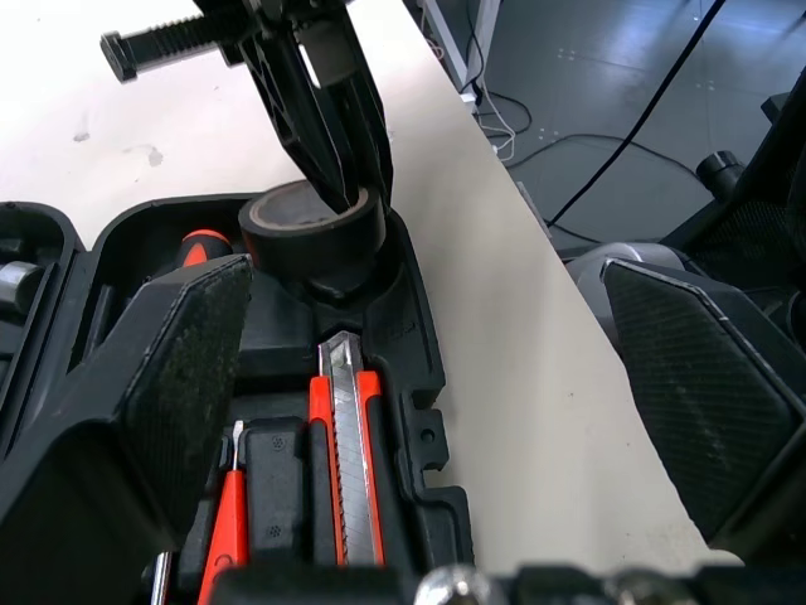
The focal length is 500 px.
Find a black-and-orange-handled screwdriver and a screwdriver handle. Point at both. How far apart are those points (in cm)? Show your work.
Black-and-orange-handled screwdriver: at (228, 553), depth ≈ 15.7 cm
Screwdriver handle: at (205, 245), depth ≈ 21.2 cm
Gap in the image plane ≈ 10.9 cm
Depth gap = 21.2 - 15.7 = 5.5 cm
Straight-line distance = sqrt(gap in the image plane^2 + depth gap^2) = sqrt(10.9^2 + 5.5^2) = 12.2 cm
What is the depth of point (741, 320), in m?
0.07
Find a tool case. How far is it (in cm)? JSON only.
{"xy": [85, 290], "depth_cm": 20.1}
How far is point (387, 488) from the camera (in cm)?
16.8
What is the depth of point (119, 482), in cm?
6.0
